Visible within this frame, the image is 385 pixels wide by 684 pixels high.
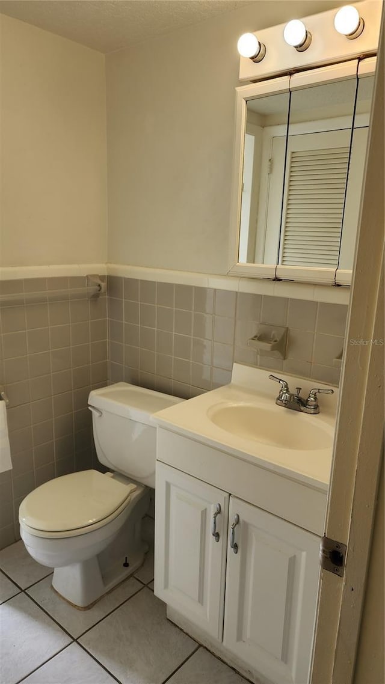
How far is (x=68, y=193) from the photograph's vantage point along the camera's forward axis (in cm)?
199

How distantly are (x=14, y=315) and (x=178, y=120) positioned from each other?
3.45 feet

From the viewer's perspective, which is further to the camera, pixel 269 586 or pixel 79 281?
pixel 79 281

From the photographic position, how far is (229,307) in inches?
69.5

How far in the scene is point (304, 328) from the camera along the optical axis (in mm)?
1581

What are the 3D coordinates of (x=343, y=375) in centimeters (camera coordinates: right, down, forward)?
(20, 5, 60)

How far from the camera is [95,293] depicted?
7.06ft

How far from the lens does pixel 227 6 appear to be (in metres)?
1.54

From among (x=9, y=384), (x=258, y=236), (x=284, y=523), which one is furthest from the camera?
(x=9, y=384)

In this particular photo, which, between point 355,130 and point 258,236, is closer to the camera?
point 355,130

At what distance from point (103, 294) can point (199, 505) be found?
3.89 feet

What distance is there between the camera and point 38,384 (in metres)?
2.02

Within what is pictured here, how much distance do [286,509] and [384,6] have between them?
110 cm

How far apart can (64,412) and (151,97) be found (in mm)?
1465

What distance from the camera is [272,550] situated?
1.26m

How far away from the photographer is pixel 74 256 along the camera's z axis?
6.78 ft

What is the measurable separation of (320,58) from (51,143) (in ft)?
3.69

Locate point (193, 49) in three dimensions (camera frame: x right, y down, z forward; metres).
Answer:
(0.00, -1.12, 1.70)

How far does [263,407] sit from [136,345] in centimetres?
79

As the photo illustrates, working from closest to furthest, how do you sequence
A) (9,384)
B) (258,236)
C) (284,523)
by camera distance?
(284,523) → (258,236) → (9,384)

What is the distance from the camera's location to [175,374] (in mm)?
2014

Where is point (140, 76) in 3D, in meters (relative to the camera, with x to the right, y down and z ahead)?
(-0.22, -1.13, 1.89)

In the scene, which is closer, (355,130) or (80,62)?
(355,130)
